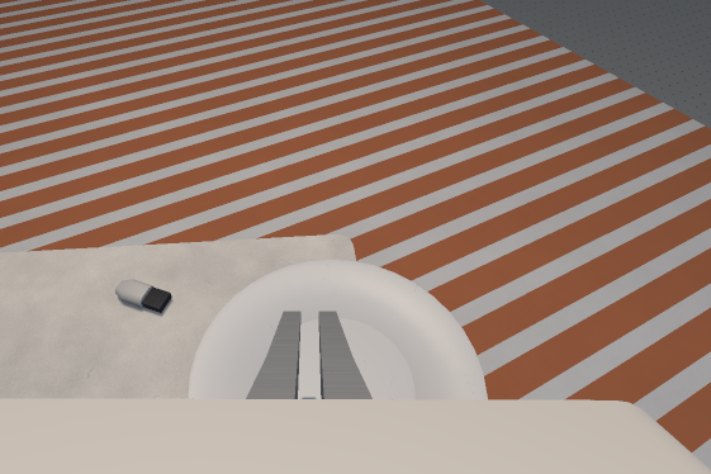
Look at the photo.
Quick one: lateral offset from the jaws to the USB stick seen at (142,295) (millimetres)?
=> left 95mm
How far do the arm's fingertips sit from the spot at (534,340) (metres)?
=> about 0.144m
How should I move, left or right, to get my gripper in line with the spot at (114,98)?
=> left
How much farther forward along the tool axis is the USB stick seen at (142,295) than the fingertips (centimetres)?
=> about 7.1cm
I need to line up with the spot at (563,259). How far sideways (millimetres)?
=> right 161mm
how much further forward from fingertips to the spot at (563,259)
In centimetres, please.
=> about 10.7cm
